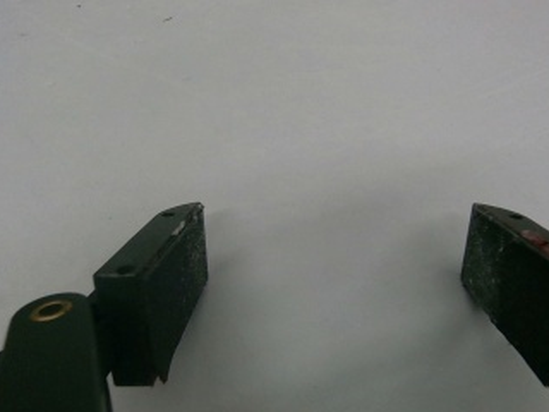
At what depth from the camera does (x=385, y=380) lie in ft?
0.31

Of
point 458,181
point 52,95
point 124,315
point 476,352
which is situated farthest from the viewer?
point 52,95

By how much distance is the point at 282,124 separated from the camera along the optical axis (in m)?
0.14

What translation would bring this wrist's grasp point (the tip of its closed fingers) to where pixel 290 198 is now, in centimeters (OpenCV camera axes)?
(-1.2, -1.0, 0.9)

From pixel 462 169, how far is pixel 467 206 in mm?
14

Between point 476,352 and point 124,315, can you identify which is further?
point 476,352

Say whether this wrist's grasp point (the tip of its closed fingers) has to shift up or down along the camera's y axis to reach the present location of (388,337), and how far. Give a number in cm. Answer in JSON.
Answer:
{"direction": "down", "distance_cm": 2.8}

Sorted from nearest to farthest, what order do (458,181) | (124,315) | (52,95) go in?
(124,315)
(458,181)
(52,95)

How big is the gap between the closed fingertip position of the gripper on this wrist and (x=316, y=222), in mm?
6

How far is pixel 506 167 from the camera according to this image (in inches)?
4.75

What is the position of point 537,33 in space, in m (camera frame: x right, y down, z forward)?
(0.113, -0.074, 0.151)

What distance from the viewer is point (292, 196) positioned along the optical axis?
122 mm

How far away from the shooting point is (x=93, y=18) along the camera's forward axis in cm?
17.6

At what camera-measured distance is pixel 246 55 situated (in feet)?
0.51

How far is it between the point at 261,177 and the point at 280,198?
0.01 meters

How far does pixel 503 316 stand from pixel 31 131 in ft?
0.54

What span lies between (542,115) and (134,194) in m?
0.15

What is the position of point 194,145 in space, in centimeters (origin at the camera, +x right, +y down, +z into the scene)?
(-2.8, -2.2, 13.6)

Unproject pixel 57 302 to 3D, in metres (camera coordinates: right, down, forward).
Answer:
(-0.036, 0.016, 0.065)

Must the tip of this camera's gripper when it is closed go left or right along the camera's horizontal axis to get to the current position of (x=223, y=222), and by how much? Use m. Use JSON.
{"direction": "left", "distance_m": 0.033}

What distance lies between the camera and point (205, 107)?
0.473 ft

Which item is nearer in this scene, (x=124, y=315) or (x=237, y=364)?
(x=124, y=315)

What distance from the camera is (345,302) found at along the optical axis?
0.342ft

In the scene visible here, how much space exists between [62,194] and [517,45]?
185mm

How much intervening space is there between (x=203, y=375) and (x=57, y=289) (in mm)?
52

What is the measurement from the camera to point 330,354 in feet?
0.32
